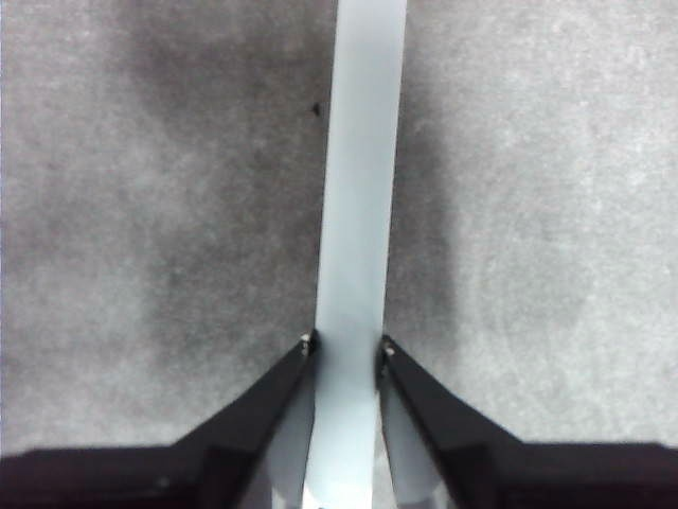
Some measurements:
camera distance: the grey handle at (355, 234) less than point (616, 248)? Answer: yes
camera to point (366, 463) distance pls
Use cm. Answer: 12.0
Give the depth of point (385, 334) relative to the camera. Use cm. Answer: 14.0
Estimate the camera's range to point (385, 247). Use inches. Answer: 4.9
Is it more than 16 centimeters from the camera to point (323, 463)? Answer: no
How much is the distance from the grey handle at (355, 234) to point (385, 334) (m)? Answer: 0.036
